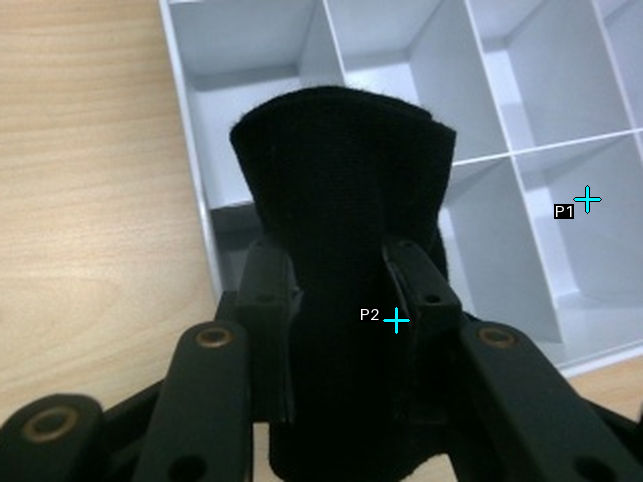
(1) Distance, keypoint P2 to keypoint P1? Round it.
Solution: Roughly 18 centimetres
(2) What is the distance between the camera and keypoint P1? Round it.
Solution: Roughly 22 centimetres
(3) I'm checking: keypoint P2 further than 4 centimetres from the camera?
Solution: Yes
